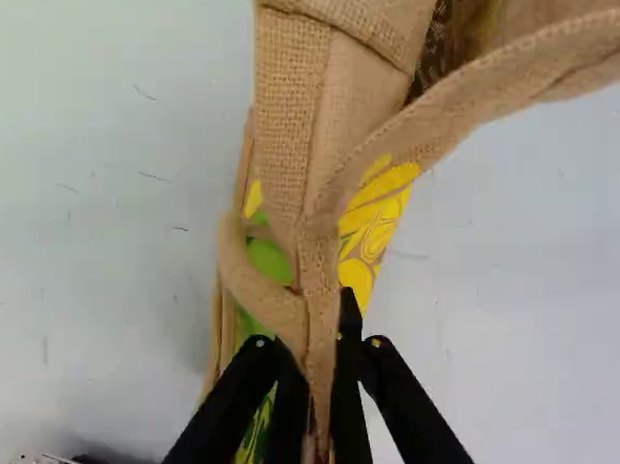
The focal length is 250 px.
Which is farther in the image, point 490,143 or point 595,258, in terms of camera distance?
point 595,258

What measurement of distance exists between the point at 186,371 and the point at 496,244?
52.8 centimetres

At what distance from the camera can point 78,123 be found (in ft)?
1.046

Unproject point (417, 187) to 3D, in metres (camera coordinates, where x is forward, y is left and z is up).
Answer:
(0.353, -0.153, 0.063)

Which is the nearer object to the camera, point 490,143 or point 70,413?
point 490,143

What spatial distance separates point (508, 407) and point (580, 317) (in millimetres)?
212

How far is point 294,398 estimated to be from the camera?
98 millimetres

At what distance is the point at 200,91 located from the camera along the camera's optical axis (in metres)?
0.317

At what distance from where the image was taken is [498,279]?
0.391m

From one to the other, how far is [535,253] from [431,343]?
219 millimetres

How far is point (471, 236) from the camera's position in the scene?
0.373 metres

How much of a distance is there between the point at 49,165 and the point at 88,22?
181 mm

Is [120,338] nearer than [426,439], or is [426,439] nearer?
[426,439]

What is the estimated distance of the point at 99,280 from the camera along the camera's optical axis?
0.364 m

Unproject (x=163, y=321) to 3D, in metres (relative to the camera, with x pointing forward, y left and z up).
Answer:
(0.382, 0.222, -0.136)

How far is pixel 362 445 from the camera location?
81mm

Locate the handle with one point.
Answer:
[315, 254]

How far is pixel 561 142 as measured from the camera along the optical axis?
1.141 ft
